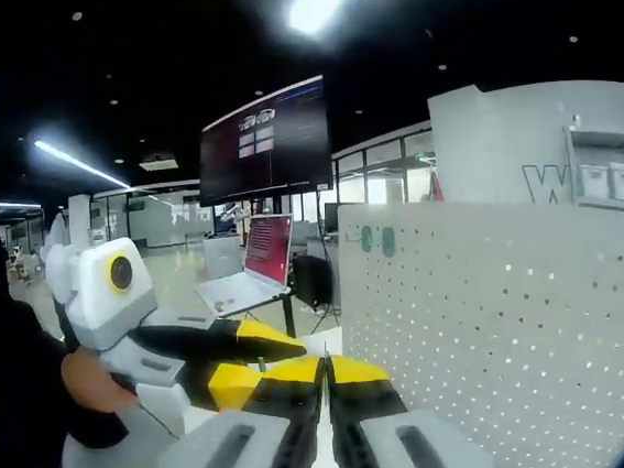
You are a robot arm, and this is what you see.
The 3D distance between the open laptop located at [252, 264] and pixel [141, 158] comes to 15.2 ft.
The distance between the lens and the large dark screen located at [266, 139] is 2.2 ft.
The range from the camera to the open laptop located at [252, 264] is 3.0 ft.
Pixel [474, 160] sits 6.7 ft from the camera.
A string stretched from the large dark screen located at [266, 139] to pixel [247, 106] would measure 0.6 ft.
